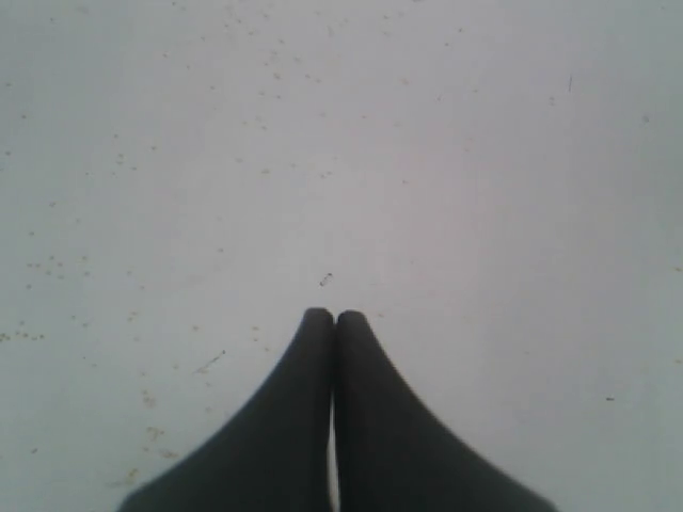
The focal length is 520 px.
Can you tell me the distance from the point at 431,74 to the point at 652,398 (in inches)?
7.64

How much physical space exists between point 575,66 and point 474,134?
7.0cm

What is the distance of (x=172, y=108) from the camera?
27.0cm

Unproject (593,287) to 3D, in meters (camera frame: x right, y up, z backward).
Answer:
(0.126, -0.026, -0.262)

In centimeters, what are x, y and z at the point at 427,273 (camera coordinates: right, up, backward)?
(4.3, -1.9, -25.9)

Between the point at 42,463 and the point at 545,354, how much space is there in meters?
0.233

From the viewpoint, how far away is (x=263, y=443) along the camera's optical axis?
0.234 feet

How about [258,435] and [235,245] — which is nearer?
[258,435]

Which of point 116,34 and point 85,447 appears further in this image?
point 116,34

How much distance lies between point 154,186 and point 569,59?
230mm

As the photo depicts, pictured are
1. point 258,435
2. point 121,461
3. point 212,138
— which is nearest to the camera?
point 258,435

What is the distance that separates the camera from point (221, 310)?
0.250m

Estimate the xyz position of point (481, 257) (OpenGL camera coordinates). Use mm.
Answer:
(71, -11, -262)

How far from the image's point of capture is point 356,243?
26.0cm

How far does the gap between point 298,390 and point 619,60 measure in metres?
0.286

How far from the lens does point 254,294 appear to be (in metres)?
0.252

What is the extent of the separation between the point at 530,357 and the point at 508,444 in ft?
0.135

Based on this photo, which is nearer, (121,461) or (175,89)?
(121,461)

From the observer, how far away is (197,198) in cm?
26.0

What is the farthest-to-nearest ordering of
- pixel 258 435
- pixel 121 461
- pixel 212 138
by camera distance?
pixel 212 138, pixel 121 461, pixel 258 435

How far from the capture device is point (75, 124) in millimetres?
265

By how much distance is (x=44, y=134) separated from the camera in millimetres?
263

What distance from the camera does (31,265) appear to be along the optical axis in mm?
249
